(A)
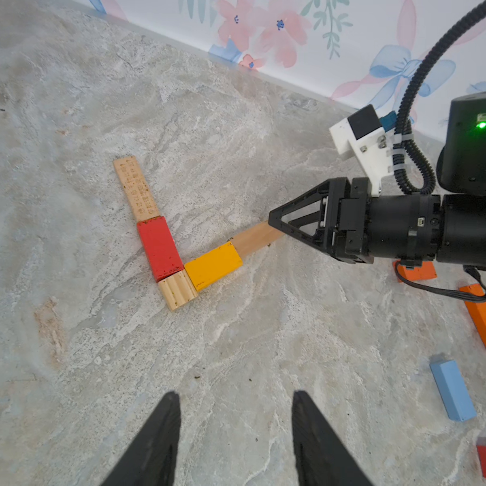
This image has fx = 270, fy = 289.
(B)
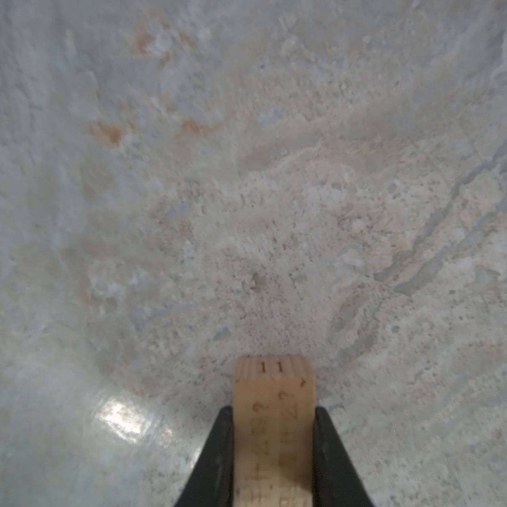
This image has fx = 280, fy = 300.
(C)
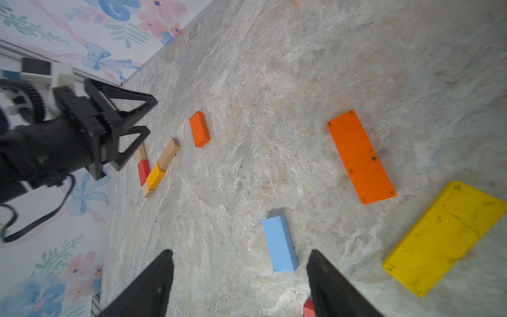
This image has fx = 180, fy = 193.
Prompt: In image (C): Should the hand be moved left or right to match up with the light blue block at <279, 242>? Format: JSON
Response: {"answer": "right"}

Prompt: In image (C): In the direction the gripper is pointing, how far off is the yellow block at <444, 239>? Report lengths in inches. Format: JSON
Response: {"answer_in": 1.5}

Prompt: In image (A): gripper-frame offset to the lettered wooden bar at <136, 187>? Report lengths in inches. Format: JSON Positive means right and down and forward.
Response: {"right_in": -4.3, "down_in": -0.4, "forward_in": 8.9}

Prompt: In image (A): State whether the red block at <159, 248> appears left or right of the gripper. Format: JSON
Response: {"answer": "left"}

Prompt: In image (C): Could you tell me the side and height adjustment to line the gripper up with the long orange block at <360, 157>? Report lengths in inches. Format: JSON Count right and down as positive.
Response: {"right_in": 4.8, "down_in": -0.3}

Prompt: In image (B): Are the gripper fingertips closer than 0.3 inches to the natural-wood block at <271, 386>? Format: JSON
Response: {"answer": false}

